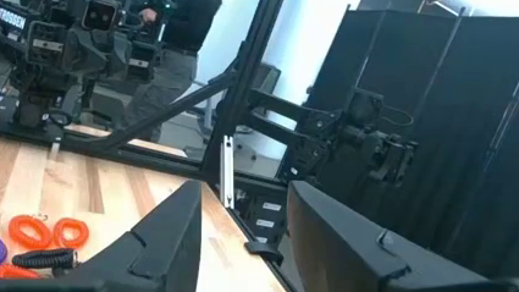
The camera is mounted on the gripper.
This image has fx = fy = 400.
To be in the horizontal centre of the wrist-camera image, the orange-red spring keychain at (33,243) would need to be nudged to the right.
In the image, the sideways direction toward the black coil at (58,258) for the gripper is left.
